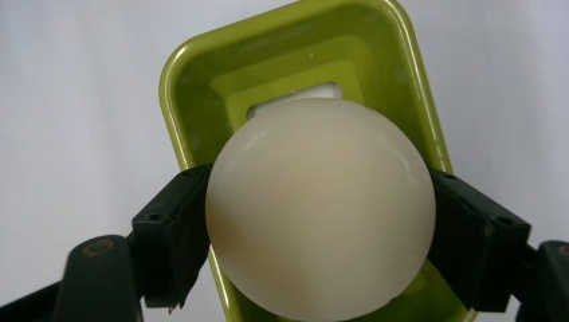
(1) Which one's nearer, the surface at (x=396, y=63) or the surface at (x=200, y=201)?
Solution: the surface at (x=200, y=201)
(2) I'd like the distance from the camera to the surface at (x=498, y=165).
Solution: approx. 5.2 in
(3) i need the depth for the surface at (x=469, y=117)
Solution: approx. 5.2 in
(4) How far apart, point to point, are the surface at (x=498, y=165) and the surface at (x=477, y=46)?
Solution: approx. 2.2 in
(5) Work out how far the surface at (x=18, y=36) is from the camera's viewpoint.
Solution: approx. 5.9 in
